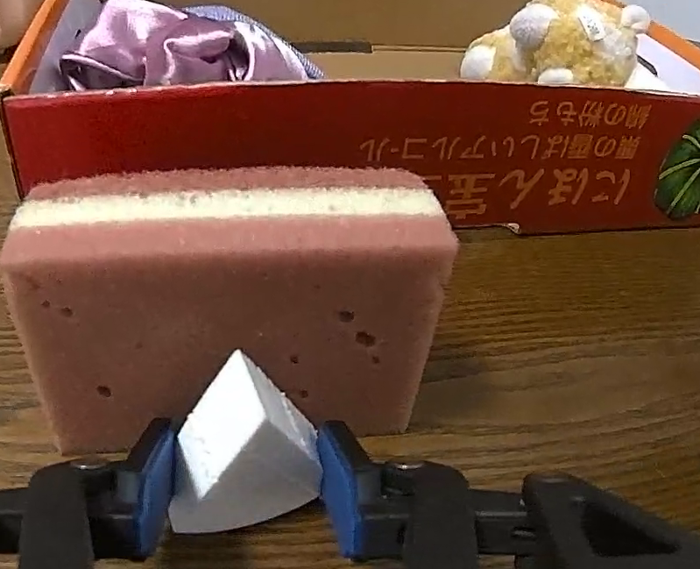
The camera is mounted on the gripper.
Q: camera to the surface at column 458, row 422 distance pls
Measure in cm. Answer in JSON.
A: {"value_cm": 19.0}
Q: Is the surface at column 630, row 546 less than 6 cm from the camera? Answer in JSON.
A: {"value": false}
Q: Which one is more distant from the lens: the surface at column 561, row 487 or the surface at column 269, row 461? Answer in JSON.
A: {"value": "surface at column 269, row 461"}
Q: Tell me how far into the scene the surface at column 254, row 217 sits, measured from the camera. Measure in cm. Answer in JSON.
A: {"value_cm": 13.7}
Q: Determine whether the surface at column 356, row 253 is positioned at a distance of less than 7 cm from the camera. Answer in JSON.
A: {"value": false}
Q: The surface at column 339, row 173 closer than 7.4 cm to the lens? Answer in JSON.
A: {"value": false}
